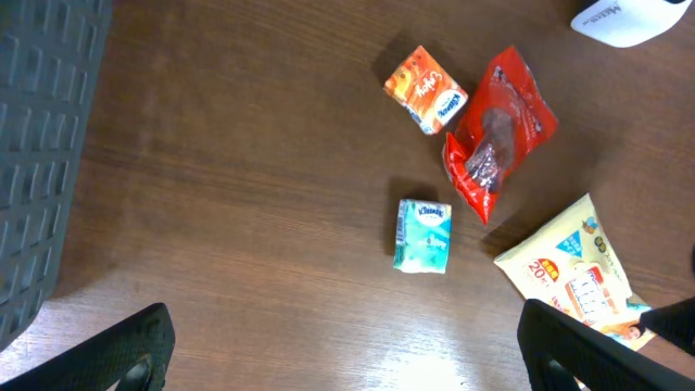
- If you measured straight from the grey basket at (x=54, y=30) to the red bag at (x=507, y=124) with a ruler, what would you get?
[a] 0.389 m
[b] 1.157 m
[c] 0.671 m
- [a]
- In this picture, how far from the camera is the grey basket?
[a] 0.080 m
[b] 0.236 m
[c] 0.137 m
[d] 0.406 m
- [b]
- Quick check: width of the orange packet at (x=420, y=86)?
[a] 0.045 m
[b] 0.073 m
- [b]
- For this image, determine the depth of the red bag.
[a] 0.219 m
[b] 0.367 m
[c] 0.613 m
- [b]
